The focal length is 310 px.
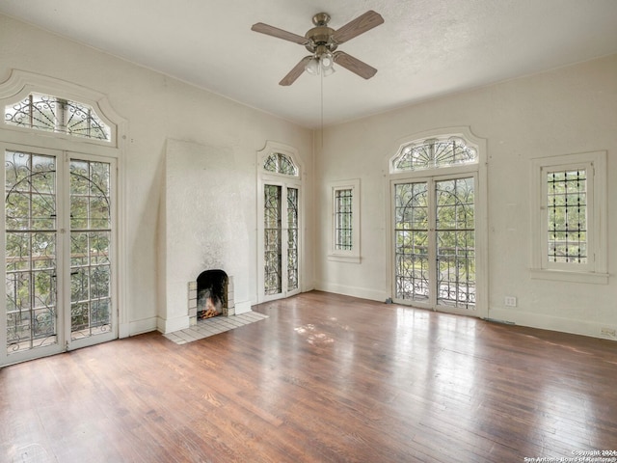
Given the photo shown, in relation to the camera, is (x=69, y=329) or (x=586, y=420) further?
(x=69, y=329)

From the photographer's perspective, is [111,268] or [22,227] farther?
[111,268]

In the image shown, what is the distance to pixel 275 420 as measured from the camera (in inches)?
86.8

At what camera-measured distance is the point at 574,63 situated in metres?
3.80

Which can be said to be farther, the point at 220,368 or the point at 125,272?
the point at 125,272

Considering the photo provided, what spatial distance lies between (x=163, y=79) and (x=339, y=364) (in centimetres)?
415

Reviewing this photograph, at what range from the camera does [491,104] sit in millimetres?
4414

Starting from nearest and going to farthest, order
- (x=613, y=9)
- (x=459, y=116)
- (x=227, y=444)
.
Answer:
(x=227, y=444) → (x=613, y=9) → (x=459, y=116)

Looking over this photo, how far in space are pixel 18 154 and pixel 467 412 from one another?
4650 mm

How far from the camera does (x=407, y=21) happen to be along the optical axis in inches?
118

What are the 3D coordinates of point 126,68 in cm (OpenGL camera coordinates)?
(-222, 198, -376)

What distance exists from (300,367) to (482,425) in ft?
5.13

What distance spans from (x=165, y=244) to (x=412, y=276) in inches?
152

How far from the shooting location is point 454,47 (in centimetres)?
344

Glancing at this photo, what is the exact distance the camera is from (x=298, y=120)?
5.89m

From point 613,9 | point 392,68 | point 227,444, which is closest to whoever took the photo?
point 227,444

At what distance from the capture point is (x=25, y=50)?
3070 millimetres

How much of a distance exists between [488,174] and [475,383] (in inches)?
118

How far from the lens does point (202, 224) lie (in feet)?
14.0

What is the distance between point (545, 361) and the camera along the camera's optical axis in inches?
122

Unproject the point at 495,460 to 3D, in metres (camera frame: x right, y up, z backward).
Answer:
(1.10, -1.35, -1.81)

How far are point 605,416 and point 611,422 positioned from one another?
0.09 metres

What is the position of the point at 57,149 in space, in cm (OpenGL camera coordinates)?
(-267, 88, -327)
